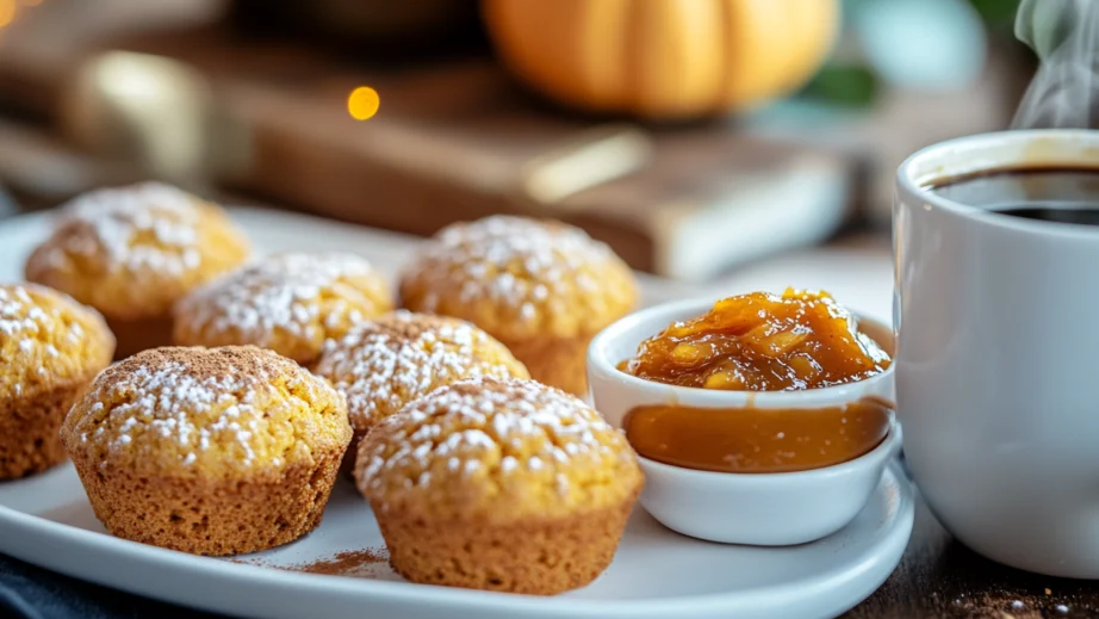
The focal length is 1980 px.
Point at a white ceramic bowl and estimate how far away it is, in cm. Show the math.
Pixel: (739, 490)
Opposite edges: (588, 363), (863, 507)
Span in the image = √((863 - 588)² + (507 - 363)²) = 310 px
True span ≈ 7.4 cm
Distance from the camera = focal length × true span / span in the image = 1980 × 7.4 / 310 = 47.3 cm
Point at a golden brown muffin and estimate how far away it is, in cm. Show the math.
Pixel: (207, 447)
Opposite edges: (63, 443), (345, 450)
Span in the image = √((345 - 63)² + (450 - 443)²) = 282 px
True span ≈ 6.7 cm
Distance from the camera = focal length × true span / span in the image = 1980 × 6.7 / 282 = 47.0 cm
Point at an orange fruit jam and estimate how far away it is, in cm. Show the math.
Pixel: (762, 347)
Opposite edges: (620, 366), (874, 342)
Span in the image = √((874 - 620)² + (366 - 342)²) = 255 px
True span ≈ 6.2 cm
Distance from the camera = focal length × true span / span in the image = 1980 × 6.2 / 255 = 48.1 cm
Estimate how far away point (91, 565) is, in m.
0.46
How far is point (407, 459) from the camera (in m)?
0.45
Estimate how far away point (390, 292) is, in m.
0.62
